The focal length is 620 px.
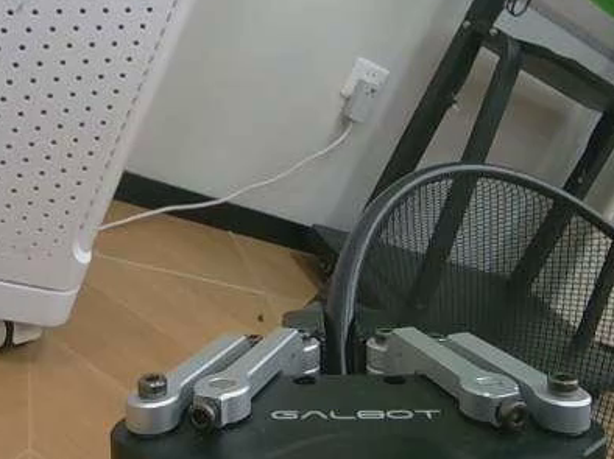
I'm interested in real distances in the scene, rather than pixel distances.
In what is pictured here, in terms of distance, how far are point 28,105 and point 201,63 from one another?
0.59m

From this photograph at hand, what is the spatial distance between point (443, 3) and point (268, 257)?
0.62m

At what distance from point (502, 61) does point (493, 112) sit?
0.09 metres

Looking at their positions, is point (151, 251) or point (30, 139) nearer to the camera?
point (30, 139)

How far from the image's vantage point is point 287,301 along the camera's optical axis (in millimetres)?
1088

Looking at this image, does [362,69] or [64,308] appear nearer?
[64,308]

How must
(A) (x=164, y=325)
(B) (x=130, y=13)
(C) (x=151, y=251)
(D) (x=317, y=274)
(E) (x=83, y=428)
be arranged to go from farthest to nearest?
(D) (x=317, y=274) > (C) (x=151, y=251) > (A) (x=164, y=325) > (E) (x=83, y=428) > (B) (x=130, y=13)

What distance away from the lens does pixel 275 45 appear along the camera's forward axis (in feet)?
3.62

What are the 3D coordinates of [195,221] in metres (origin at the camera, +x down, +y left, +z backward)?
(-0.016, 0.215, -1.187)

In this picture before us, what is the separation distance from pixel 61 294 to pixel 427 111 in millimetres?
773

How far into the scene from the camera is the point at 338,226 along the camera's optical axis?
4.417 feet

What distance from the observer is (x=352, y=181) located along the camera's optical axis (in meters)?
1.31

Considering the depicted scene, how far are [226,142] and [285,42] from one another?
21.6 cm

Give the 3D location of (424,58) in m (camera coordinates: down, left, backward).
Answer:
(-0.354, -0.242, -1.240)

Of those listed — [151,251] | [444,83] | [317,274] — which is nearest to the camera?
[151,251]

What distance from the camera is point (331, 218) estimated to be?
1330 mm

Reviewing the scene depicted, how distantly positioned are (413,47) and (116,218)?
667 millimetres

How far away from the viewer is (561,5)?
131.1 centimetres

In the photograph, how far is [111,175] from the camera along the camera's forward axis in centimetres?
57.1

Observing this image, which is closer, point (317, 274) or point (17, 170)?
point (17, 170)

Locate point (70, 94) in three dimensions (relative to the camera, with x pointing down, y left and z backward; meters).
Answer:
(-0.116, 0.202, -0.515)

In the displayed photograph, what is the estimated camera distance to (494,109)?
1.02m

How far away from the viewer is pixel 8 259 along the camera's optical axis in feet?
1.83
